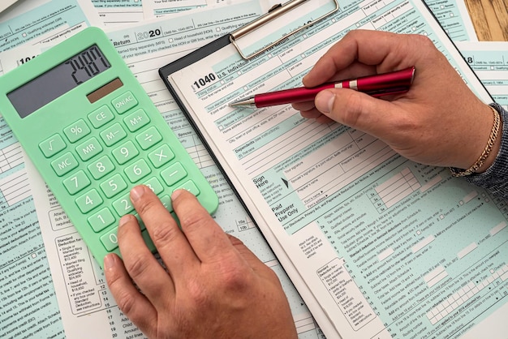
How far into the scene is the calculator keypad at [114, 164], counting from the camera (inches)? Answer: 21.4 in
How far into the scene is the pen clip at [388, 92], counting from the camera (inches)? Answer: 21.6 in
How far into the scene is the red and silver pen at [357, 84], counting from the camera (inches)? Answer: 21.5 in
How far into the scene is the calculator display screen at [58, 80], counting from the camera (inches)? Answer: 21.7 in
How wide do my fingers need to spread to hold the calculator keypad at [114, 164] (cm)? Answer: 8.1 cm
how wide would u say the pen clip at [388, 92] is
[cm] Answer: 0.5 cm
